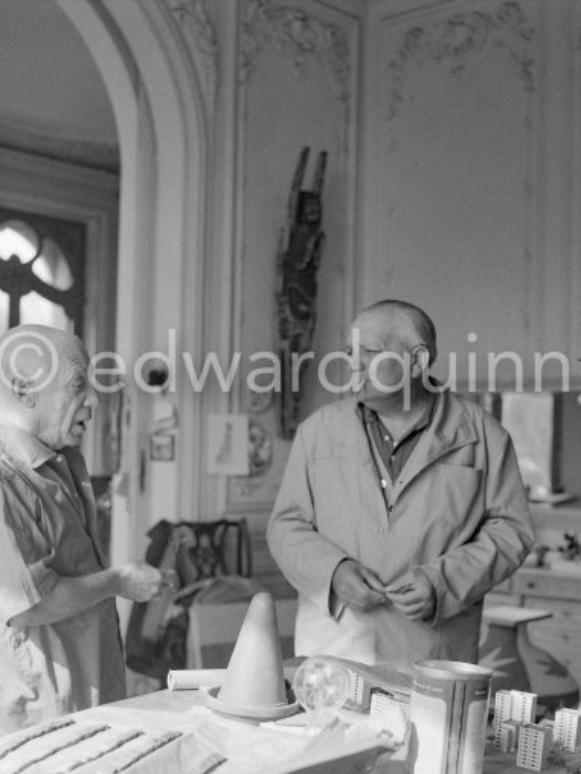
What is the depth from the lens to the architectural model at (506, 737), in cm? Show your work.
Edges: (506, 721), (506, 754)
Actual span across the line of sight ≈ 5.8 cm
Span in pixels = 754 − 721 = 33 px
Focal length ≈ 1060 px
Distance = focal length × actual span / span in pixels = 1060 × 5.8 / 33 = 186.3 cm
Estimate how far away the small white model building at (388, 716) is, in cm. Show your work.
Edges: (374, 692), (401, 741)
Actual span across the line of sight ≈ 10.3 cm
Span in pixels = √((401 − 374)² + (741 − 692)²) = 56 px
Distance = focal length × actual span / span in pixels = 1060 × 10.3 / 56 = 195.0 cm
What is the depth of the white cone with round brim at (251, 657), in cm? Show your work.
Edges: (254, 595), (281, 718)
Actual span across the line of sight ≈ 23.7 cm
Span in pixels = √((281 − 254)² + (718 − 595)²) = 126 px
Distance = focal length × actual span / span in pixels = 1060 × 23.7 / 126 = 199.4 cm
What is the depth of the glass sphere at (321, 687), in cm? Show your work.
Edges: (293, 684), (349, 684)
Actual span across the line of sight ≈ 11.0 cm
Span in pixels = 349 − 293 = 56 px
Distance = focal length × actual span / span in pixels = 1060 × 11.0 / 56 = 208.2 cm
